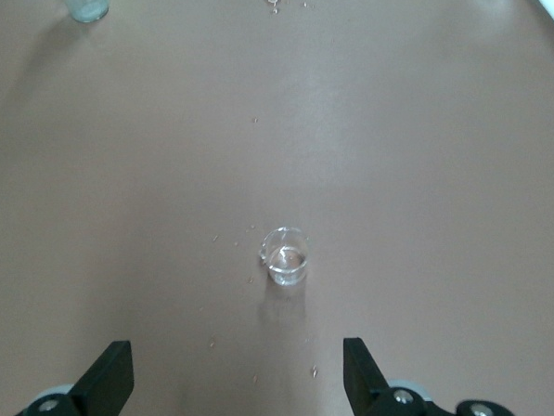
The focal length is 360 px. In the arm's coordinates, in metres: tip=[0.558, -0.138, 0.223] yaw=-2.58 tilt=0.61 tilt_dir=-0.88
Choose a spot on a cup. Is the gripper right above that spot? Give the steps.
Cup: at (284, 248)
Spot straight below the gripper: (271, 375)
Error right in the picture ≈ 0.020 m
Error up in the picture ≈ 0.140 m
Picture right, in the arm's axes = (cos(yaw), sin(yaw)) = (cos(-2.58), sin(-2.58)) = (-0.846, -0.533)
Picture up, in the arm's axes = (-sin(yaw), cos(yaw)) = (0.533, -0.846)
Move = error right * picture right + error up * picture up = 0.020 * (-0.846, -0.533) + 0.140 * (0.533, -0.846) = (0.058, -0.129) m
New position = tip + move = (0.558, -0.138) + (0.058, -0.129) = (0.616, -0.267) m
Distance to move = sqrt(0.058^2 + (-0.129)^2) = 0.141 m
Lined up (within 0.02 m)? 0.141 >= 0.02, so no
